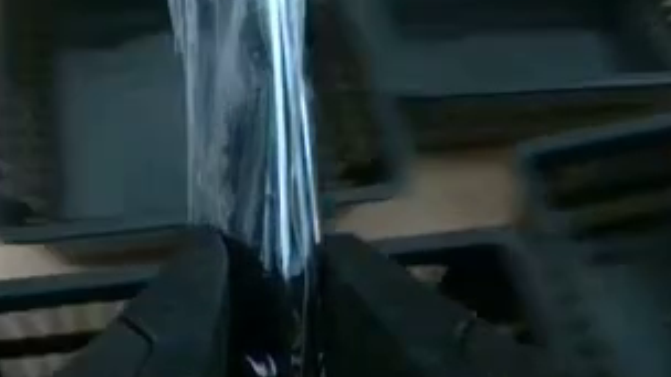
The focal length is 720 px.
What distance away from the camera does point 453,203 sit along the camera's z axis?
25.5 cm

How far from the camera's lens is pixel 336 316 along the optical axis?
90 mm

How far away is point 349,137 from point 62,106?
106 mm

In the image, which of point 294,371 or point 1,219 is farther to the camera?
point 1,219

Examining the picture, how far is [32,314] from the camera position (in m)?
0.17

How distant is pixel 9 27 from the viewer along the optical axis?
0.21 metres

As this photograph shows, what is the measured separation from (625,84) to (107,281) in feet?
0.50

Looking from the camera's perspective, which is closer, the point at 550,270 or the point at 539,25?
the point at 550,270

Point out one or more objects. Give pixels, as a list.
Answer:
- clear wrapper (250, 67)

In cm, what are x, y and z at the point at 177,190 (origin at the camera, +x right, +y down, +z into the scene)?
(-5.4, 0.1, 23.8)

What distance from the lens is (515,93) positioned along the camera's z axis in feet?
0.69

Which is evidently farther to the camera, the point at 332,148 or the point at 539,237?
the point at 332,148

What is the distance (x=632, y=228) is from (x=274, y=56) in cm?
19.0

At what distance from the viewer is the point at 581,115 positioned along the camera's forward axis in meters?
0.23

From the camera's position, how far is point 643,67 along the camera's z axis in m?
0.30

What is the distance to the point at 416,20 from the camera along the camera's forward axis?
29.1cm

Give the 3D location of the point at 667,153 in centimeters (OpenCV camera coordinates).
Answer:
(9.4, -1.1, 22.7)
